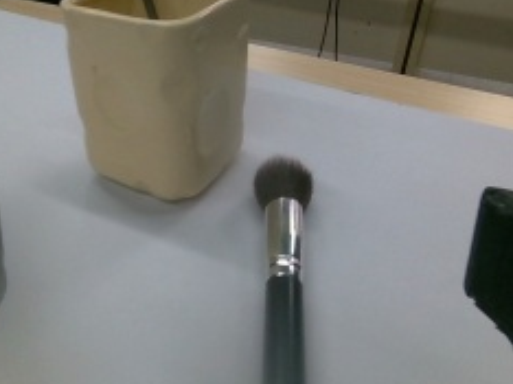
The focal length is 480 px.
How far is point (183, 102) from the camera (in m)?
0.23
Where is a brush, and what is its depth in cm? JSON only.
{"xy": [286, 270], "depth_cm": 21.4}
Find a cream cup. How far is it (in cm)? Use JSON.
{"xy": [161, 82], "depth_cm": 22.6}
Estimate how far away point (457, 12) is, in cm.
126.7
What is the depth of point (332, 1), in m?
1.40
